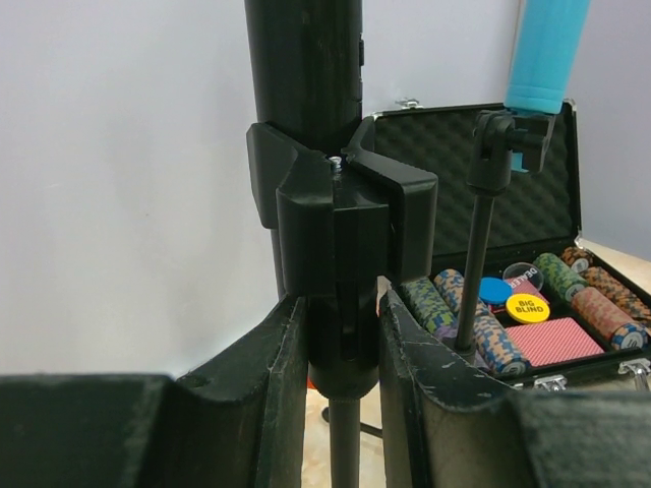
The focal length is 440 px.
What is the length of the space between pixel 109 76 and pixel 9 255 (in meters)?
0.170

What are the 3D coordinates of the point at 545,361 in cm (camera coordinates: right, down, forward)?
(23.2, 12.3, 45.1)

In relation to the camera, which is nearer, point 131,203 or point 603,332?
point 131,203

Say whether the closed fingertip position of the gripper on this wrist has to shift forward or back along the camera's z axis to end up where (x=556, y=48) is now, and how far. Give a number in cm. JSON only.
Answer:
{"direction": "forward", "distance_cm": 8.3}

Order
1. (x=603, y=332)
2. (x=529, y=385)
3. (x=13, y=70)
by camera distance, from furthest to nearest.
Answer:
(x=603, y=332) > (x=529, y=385) > (x=13, y=70)

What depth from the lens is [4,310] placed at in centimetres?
38.1

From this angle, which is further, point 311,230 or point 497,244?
point 497,244

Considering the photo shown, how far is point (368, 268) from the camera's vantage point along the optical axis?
10.4 cm

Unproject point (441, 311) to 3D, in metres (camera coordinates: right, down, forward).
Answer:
(0.134, 0.077, 0.499)

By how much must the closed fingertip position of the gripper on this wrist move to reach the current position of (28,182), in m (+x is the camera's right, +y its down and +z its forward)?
(-0.245, -0.069, 0.211)

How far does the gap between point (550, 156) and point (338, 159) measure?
1.934ft

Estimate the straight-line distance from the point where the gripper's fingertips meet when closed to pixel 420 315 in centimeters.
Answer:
38.2

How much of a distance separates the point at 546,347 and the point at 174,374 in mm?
421

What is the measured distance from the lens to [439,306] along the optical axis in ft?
1.662

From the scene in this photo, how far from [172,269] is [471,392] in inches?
17.50

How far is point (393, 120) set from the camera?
0.568 metres

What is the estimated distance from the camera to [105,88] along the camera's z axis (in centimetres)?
37.1

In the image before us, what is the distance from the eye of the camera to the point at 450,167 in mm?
592

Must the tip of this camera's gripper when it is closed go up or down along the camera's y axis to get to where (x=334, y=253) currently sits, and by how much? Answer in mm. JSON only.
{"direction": "up", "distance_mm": 17}

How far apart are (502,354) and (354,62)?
385mm

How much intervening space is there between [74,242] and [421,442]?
414 mm

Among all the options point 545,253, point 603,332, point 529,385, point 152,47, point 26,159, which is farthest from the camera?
point 545,253

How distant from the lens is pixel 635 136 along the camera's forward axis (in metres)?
0.648

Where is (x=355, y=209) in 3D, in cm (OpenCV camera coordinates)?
(0.7, -0.8, 9.8)

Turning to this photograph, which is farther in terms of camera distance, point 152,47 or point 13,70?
point 152,47

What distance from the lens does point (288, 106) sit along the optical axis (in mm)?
133

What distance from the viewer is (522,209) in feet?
2.025
